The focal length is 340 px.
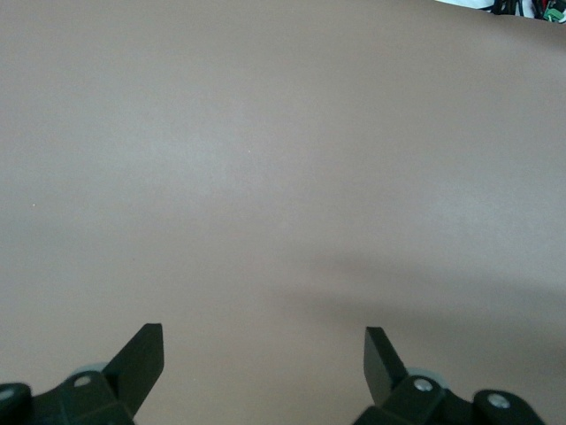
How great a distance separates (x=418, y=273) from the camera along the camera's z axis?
0.574 meters

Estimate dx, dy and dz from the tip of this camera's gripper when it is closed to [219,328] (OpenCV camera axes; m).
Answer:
(-0.102, 0.129, 0.417)

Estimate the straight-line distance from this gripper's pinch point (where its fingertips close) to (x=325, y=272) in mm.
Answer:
421

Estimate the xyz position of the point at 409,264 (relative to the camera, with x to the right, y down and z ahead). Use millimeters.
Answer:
(207, 80, 574)

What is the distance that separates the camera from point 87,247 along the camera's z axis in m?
0.586

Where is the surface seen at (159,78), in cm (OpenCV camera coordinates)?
(-21.5, -23.5, 58.1)

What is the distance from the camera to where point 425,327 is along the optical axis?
0.573 m

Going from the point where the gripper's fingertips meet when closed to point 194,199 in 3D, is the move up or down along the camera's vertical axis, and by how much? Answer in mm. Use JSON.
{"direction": "up", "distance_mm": 90}

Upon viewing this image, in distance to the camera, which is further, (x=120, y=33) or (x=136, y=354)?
(x=120, y=33)

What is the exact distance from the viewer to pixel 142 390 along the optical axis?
128 millimetres

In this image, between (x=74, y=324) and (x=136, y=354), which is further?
(x=74, y=324)

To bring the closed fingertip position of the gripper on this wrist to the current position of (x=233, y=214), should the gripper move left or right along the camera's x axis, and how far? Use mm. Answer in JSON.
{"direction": "left", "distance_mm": 77}

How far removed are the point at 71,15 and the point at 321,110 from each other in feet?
1.502

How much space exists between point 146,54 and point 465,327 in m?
0.711

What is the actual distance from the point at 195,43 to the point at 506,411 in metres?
0.634

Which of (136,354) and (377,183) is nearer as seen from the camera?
(136,354)

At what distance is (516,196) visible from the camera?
56.9cm

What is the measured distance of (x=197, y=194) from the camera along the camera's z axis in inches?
22.89

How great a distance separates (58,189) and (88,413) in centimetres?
61.3

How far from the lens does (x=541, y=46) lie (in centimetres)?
56.6

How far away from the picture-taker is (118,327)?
1.921 feet

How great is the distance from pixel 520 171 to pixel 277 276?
1.457ft

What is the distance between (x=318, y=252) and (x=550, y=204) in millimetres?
396

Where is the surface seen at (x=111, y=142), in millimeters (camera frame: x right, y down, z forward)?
(-298, -125, 583)

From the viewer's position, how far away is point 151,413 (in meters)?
0.585
